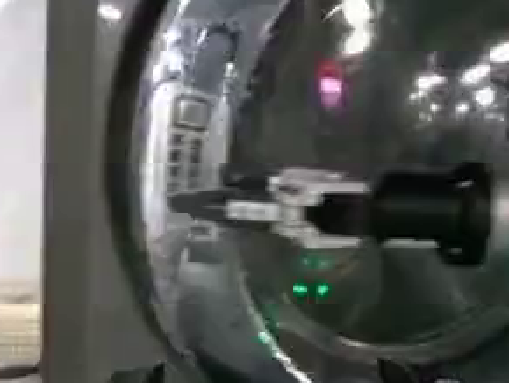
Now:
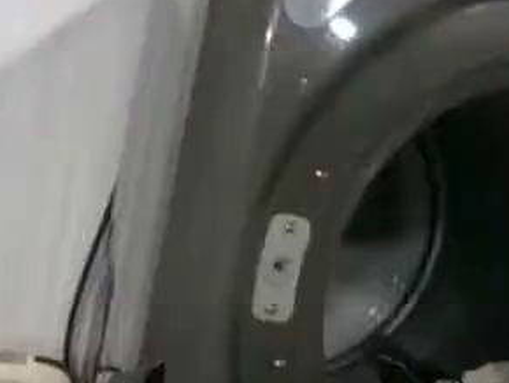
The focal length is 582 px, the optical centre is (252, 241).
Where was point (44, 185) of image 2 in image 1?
[35, 138]
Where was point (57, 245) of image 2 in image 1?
hidden
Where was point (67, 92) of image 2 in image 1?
[42, 46]
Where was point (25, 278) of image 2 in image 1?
[32, 227]
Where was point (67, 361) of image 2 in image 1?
hidden
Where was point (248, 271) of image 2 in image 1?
[124, 153]
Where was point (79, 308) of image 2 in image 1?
hidden
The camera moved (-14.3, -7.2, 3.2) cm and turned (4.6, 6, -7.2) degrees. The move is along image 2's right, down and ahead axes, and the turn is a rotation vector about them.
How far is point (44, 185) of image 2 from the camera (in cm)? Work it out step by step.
In image 1: (35, 138)
Lens distortion: small
Without the rotation = (35, 138) rotated by (-4.6, -6, 7.2) degrees = (-22, 151)
Parallax in x = -22 − 44 = -66 px
Pixels from centre = -22 − 252 = -274 px
Depth = (focal length × move right − pixels from centre × move ahead) ÷ parallax = (582 × (-14.3) − (-274) × 3.2) ÷ (-66) = (-8322.6 − (-876.8)) ÷ (-66) = -7445.8 ÷ (-66) = 112.8 cm
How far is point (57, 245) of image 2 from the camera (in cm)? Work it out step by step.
In image 1: hidden, so can't triangulate
Depth ≈ 114.8 cm
